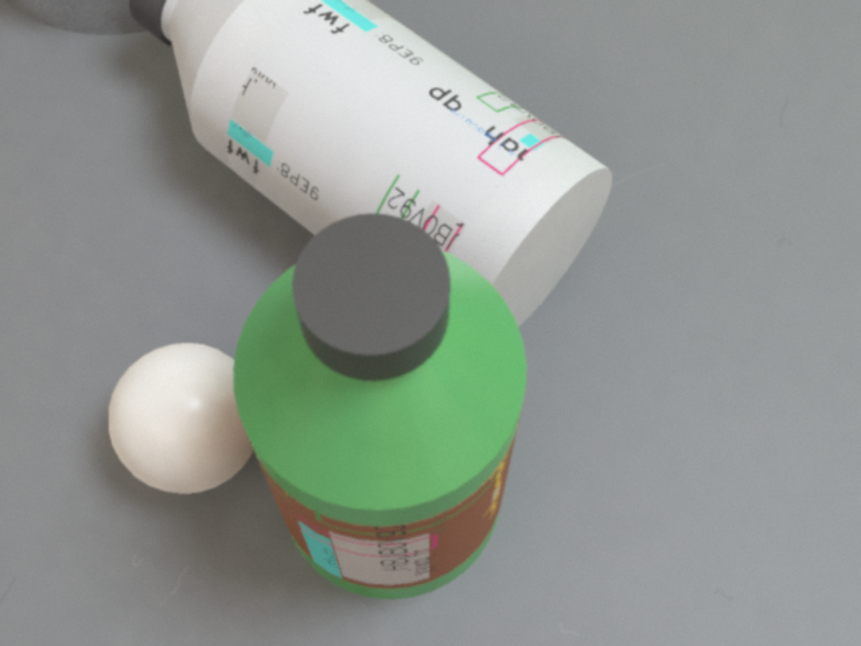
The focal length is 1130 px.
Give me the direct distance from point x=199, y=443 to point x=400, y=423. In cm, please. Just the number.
9.6

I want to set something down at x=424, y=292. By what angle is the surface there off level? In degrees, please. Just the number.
0

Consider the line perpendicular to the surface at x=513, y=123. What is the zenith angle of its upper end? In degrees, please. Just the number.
29

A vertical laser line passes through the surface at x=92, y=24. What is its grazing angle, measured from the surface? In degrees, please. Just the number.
2

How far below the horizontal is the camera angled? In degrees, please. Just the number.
65

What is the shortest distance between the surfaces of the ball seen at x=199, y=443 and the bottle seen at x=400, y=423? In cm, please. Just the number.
0.7

